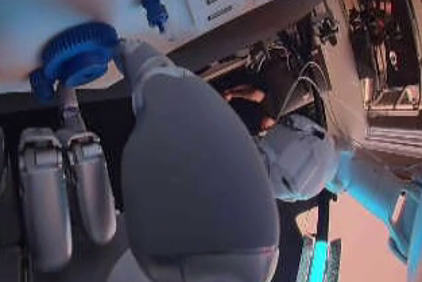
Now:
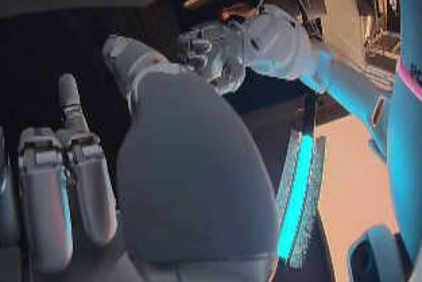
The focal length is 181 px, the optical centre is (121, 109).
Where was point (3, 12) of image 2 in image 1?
out of view
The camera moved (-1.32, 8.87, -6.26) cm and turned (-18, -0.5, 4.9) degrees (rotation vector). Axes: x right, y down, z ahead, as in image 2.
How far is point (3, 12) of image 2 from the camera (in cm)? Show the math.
Match in image 1: out of view, so can't triangulate
Estimated depth ≈ 22.6 cm
